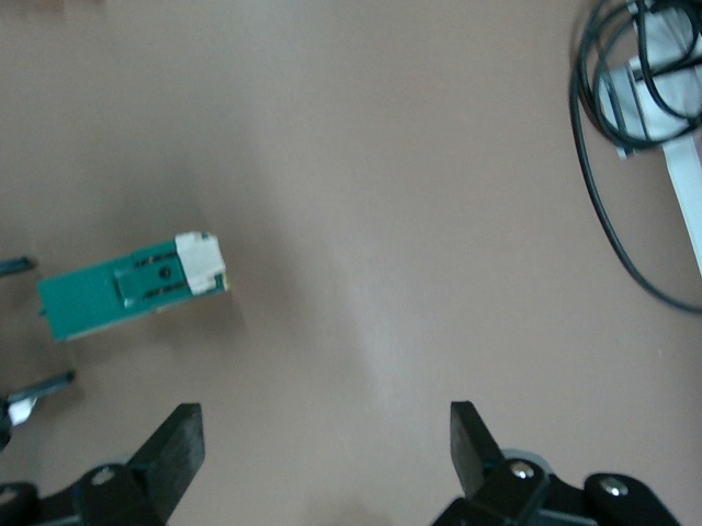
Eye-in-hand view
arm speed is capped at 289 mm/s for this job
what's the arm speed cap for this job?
it's capped at 289 mm/s.
Which sits further from the lens, the spot at (19, 251) or the spot at (601, 239)? Answer in a sentence.
The spot at (601, 239), it's more distant.
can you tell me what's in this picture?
a teal and white blocky object sits on a plain beige surface, with black gripper fingers along the bottom and a coiled black cable at the top right.
Depth estimate for the spot at (112, 380), please. Tell me briefly.
About 32.4 cm.
Not the pixel distance, the real one: how far is the spot at (176, 380) from the spot near (132, 288)? Tell me briefly.
Best guess: 8.3 cm.
What's the depth to the spot at (446, 111)? Answer in a sentence.
The depth is 36.0 cm.
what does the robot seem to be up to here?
it looks like the gripper is hovering open over a surface, maybe about to pick something up.
